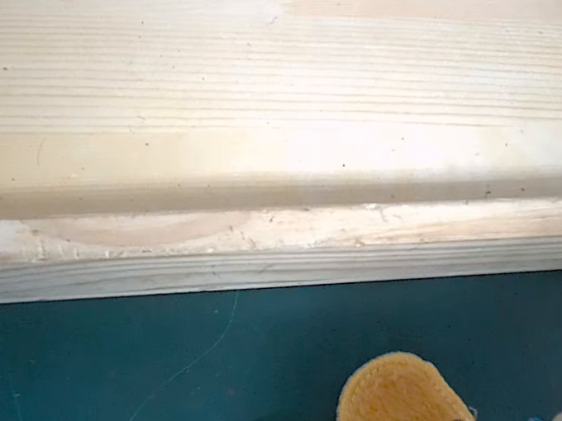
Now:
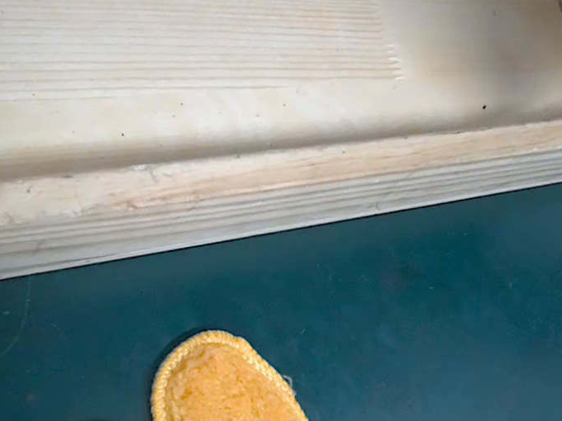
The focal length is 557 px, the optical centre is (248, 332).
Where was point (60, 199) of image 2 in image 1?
[295, 229]
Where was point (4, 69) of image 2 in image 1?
[245, 97]
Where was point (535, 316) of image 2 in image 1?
out of view
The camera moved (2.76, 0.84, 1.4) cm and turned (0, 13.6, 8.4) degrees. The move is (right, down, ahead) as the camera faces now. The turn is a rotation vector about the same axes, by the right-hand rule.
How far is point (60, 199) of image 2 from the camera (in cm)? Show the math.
Same point in image 1: (295, 229)
Lens distortion: small, but non-square pixels can throw off triangulation
Depth by eye: about 19.1 cm
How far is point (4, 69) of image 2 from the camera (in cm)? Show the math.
Same point in image 1: (245, 97)
Lens distortion: small, but non-square pixels can throw off triangulation
Depth by eye: about 24.4 cm
